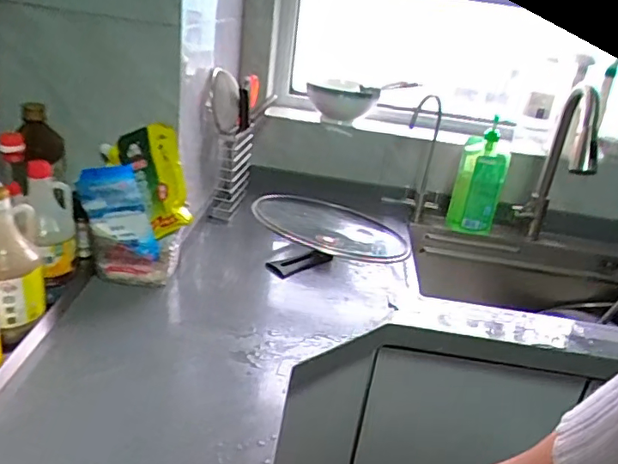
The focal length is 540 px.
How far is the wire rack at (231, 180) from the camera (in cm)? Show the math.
Edge pixels: (244, 130), (225, 222)
Real size ≈ 21.0 cm
Apparent size = sqrt((244 - 225)^2 + (222 - 130)^2) = 94 px
Distance from the camera = focal length * real size / apparent size = 540 * 21.0 / 94 = 120.6 cm
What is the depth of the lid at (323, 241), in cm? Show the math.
Edge pixels: (265, 265), (409, 245)
Real size ≈ 29.9 cm
Apparent size = sqrt((409 - 265)^2 + (265 - 245)^2) = 145 px
Distance from the camera = focal length * real size / apparent size = 540 * 29.9 / 145 = 111.4 cm
